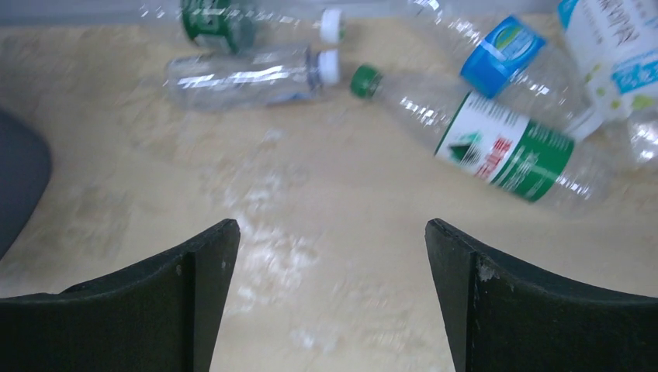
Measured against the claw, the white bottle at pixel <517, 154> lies right.
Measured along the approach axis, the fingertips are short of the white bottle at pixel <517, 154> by 10.3 cm.
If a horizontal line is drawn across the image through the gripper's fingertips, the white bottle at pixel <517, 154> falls above it.
